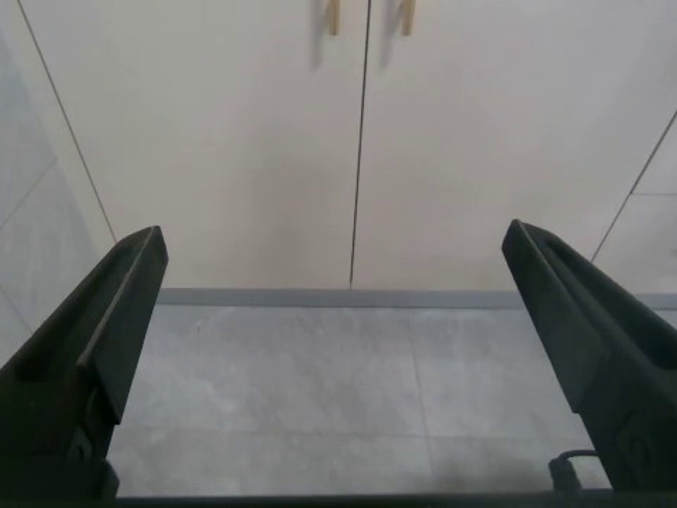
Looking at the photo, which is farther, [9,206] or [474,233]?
[474,233]

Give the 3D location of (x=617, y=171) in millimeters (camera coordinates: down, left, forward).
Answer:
(-121, -406, 706)

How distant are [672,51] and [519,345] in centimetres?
55.7

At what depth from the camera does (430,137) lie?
0.654 metres

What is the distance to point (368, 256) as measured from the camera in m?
0.822

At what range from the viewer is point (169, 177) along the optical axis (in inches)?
26.65

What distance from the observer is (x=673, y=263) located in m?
0.862

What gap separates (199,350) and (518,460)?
24.19 inches

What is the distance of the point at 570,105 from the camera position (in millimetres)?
627

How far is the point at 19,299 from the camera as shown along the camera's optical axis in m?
0.550

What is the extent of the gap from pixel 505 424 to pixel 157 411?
62.3cm

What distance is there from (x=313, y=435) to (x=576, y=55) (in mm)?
681

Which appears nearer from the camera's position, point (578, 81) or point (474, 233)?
point (578, 81)

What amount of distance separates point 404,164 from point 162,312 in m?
0.620

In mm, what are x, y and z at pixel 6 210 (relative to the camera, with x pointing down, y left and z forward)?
(-52, 404, 527)

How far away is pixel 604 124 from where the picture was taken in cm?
65.0

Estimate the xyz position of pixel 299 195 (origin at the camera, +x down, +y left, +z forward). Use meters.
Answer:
(-0.091, 0.062, 0.715)

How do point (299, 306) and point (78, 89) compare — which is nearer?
point (78, 89)

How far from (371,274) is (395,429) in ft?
0.905

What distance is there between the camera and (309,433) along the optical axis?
796 millimetres

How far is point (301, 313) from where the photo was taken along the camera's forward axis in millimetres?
994
